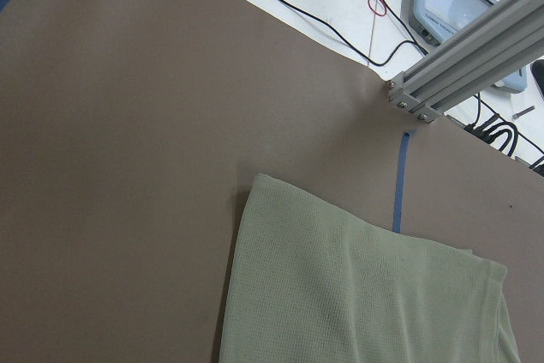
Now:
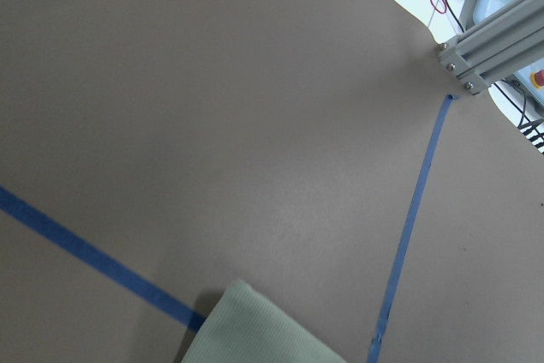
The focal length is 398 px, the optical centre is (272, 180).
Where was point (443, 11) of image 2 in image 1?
[383, 13]
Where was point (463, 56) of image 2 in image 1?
[411, 94]
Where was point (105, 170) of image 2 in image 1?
[99, 359]
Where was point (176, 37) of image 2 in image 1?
[131, 187]
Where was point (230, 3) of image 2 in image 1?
[175, 125]
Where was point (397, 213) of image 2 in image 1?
[381, 278]
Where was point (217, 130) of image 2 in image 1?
[194, 269]
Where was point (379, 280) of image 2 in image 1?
[377, 354]
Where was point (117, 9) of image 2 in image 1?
[67, 182]
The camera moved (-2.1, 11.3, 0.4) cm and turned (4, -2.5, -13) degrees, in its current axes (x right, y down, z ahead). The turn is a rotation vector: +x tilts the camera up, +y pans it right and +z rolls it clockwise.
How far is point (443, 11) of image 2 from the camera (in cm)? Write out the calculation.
Match in image 1: (383, 13)
Lens distortion: small
Without the rotation = (383, 13) rotated by (-4, 2.5, 13) degrees = (430, 73)
Disparity in y = 73 - 11 = 62 px
Pixels from centre = 73 - 180 = -107 px
Depth = (focal length × move down - pixels from centre × move ahead) / disparity = (398 × 11.3 - (-107) × 0.4) / 62 = (4497.4 - (-42.8)) / 62 = 4540.2 / 62 = 73.2 cm
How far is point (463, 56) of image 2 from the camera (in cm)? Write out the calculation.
Match in image 1: (411, 94)
Lens distortion: small
Without the rotation = (411, 94) rotated by (-4, 2.5, 13) degrees = (442, 157)
Disparity in y = 157 - 56 = 101 px
Pixels from centre = 157 - 180 = -23 px
Depth = (focal length × move down - pixels from centre × move ahead) / disparity = (398 × 11.3 - (-23) × 0.4) / 101 = (4497.4 - (-9.2)) / 101 = 4506.6 / 101 = 44.6 cm
